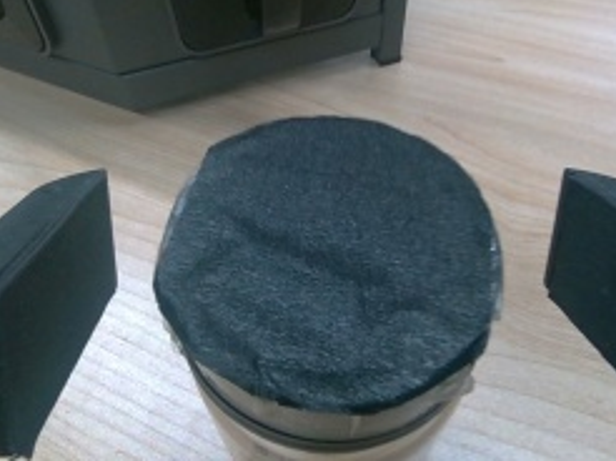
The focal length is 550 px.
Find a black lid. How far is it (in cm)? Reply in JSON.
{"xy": [324, 261], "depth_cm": 10.9}
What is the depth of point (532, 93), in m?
0.298
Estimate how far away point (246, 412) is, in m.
0.101
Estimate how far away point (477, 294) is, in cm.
10.3
